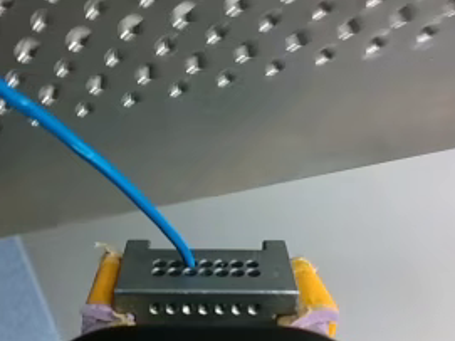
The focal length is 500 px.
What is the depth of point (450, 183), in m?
0.403
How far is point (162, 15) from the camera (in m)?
0.183
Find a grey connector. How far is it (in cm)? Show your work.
Location: (203, 299)
Endpoints: (116, 283), (294, 283)
Apparent size = 294 − 116 = 178 px
Physical size ≈ 4.0 cm
Depth = focal length × physical size / apparent size = 500 × 4.0 / 178 = 11.2 cm
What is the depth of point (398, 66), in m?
0.206
